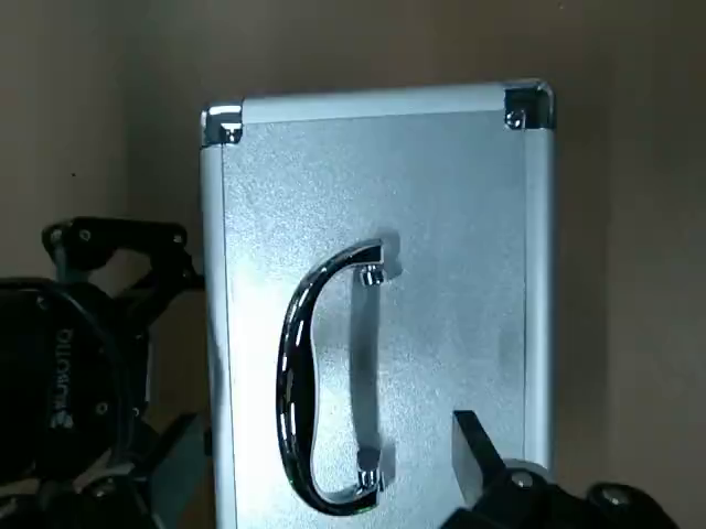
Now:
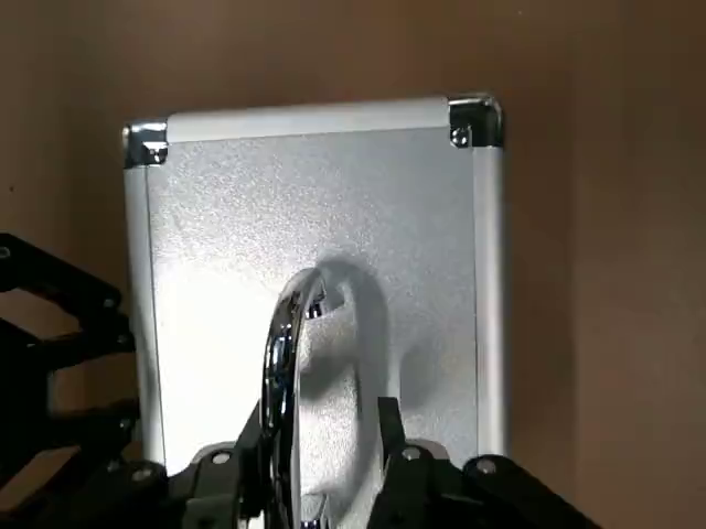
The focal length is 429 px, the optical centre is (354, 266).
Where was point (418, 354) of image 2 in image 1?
[469, 322]
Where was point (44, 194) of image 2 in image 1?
[104, 179]
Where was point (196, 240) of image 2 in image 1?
[266, 213]
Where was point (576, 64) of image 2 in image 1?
[617, 56]
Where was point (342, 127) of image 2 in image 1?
[404, 110]
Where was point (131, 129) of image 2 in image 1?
[209, 112]
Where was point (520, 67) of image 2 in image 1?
[560, 60]
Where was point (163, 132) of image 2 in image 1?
[239, 114]
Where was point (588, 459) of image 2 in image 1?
[620, 443]
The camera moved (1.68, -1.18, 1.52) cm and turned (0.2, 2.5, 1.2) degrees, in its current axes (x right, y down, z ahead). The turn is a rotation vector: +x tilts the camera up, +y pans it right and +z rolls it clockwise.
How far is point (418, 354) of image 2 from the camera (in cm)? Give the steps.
In image 1: (469, 322)
Lens distortion: small
Without the rotation = (469, 322) rotated by (-0.2, -2.5, -1.2) degrees = (450, 321)
Disparity in y = 321 - 354 = -33 px
Pixels from centre = 321 - 266 = 55 px
Depth = (focal length * move down - pixels from centre * move ahead) / disparity = (429 * (-1.18) - 55 * 1.52) / (-33) = (-506.22 - 83.6) / (-33) = -589.82 / (-33) = 17.9 cm
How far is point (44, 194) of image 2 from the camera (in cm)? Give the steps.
In image 1: (104, 179)
Lens distortion: small
Without the rotation = (104, 179) rotated by (-0.2, -2.5, -1.2) degrees = (77, 184)
Disparity in x = 77 - 44 = 33 px
Pixels from centre = 77 - 354 = -277 px
Depth = (focal length * move right - pixels from centre * move ahead) / disparity = (429 * 1.68 - (-277) * 1.52) / 33 = (720.72 - (-421.04)) / 33 = 1141.76 / 33 = 34.6 cm
